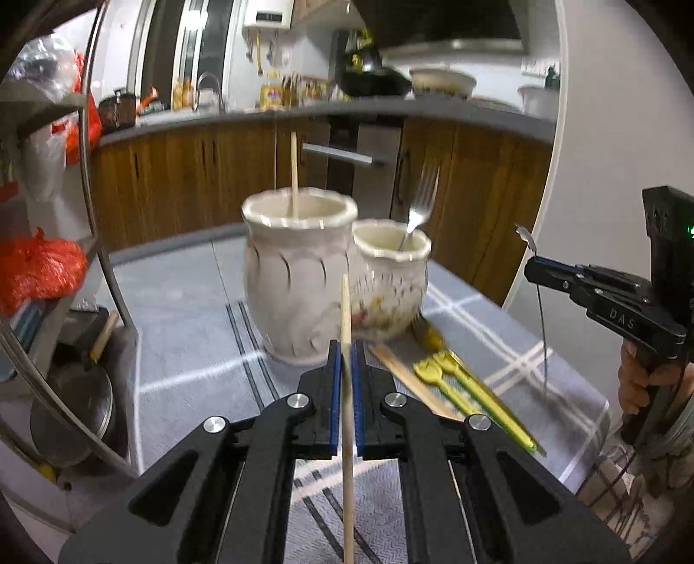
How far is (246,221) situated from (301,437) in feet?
0.473

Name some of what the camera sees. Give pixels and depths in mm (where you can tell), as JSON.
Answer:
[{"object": "gold utensil", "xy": [427, 334], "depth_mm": 260}, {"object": "tall pot", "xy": [297, 278], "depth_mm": 174}, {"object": "oven", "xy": [347, 156], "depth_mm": 762}, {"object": "wooden chopstick", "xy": [346, 313]}, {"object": "fork", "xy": [421, 204], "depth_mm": 266}]

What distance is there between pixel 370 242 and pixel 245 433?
0.226 metres

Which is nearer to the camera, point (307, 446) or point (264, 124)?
point (307, 446)

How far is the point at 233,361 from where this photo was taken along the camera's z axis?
224mm

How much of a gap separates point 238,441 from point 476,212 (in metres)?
0.569

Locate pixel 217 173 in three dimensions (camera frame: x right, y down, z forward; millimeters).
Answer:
(-726, -643, 1329)

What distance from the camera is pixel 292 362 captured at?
230 millimetres

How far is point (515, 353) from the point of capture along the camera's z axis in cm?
25.6

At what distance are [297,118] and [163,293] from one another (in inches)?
42.06

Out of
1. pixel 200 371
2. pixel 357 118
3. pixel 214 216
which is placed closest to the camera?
pixel 200 371

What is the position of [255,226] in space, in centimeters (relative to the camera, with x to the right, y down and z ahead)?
(-5.7, -3.8, 16.4)

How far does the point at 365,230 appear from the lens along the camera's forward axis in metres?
0.264

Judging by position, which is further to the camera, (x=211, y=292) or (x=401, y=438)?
(x=211, y=292)

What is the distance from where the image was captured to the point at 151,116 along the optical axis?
124.9 centimetres

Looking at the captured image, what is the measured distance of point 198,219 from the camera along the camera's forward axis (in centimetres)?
140.3

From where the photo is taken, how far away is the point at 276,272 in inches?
6.81

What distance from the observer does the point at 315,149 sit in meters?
0.930
